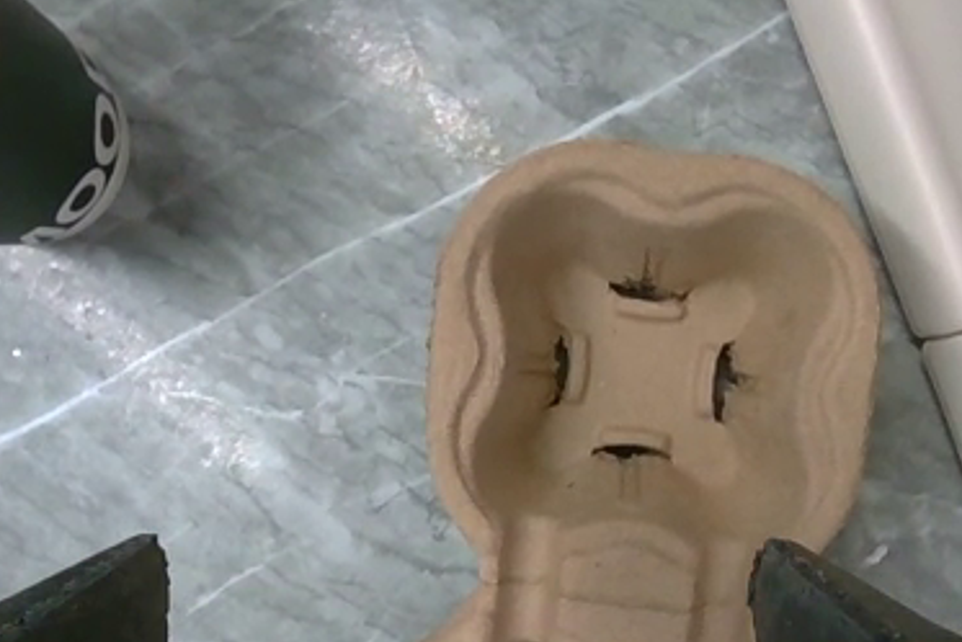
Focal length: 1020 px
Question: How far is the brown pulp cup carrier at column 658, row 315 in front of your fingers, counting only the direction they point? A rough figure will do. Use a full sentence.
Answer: The approach depth from the fingertips to the brown pulp cup carrier at column 658, row 315 is about 12 cm.

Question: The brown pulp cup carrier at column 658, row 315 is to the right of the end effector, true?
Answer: Yes.

